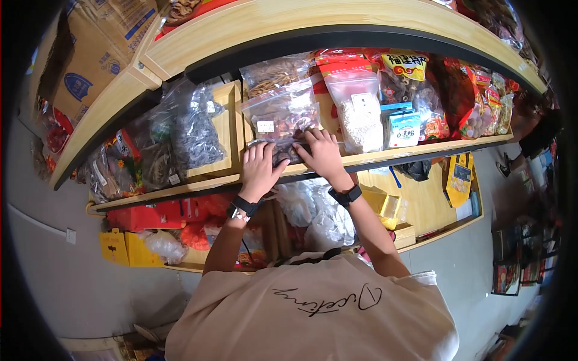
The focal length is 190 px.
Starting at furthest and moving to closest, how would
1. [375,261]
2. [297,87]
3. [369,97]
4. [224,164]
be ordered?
[224,164]
[297,87]
[369,97]
[375,261]

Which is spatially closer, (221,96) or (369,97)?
(369,97)

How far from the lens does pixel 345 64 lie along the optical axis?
0.41 metres

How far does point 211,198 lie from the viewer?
2.536ft

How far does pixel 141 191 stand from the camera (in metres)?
0.53

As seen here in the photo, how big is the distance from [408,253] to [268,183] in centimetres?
140.9

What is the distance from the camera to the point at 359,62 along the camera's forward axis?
40.9cm

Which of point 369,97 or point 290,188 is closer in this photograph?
point 369,97

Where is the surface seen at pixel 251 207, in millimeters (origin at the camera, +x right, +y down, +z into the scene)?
(-80, 69, 408)

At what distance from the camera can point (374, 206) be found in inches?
27.94

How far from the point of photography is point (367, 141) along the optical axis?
421 millimetres

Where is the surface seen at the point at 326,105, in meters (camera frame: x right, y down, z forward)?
(0.119, -0.214, 0.517)

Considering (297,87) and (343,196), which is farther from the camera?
(297,87)

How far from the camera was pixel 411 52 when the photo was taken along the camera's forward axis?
382 millimetres

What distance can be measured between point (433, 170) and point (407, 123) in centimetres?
63.9

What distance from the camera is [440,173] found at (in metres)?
0.76

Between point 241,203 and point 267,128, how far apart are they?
0.641ft

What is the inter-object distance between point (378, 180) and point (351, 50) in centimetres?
61.4

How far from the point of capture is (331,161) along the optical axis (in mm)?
401

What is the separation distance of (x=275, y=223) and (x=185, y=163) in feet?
1.55

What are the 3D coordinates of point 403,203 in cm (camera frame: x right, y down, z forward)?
(50.9, 11.5, 68.4)

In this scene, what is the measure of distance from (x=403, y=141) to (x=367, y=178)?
0.44 m

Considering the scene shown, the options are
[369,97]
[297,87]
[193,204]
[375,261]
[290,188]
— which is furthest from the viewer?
[193,204]
